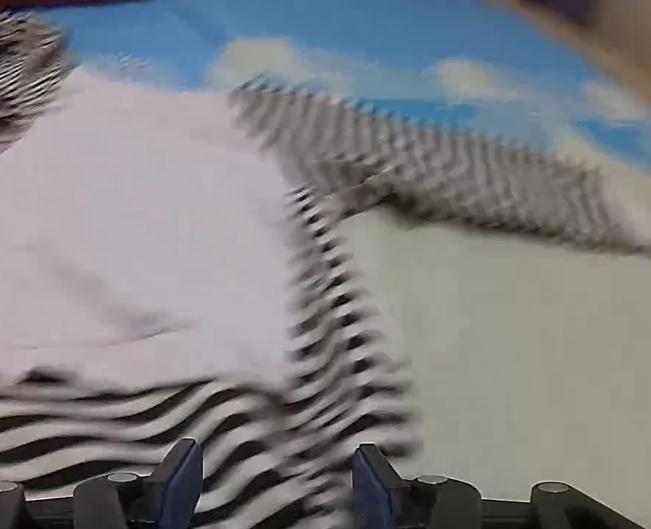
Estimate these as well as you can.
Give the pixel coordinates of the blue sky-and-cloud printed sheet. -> <356, 49>
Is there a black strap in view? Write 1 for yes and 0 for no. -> 0
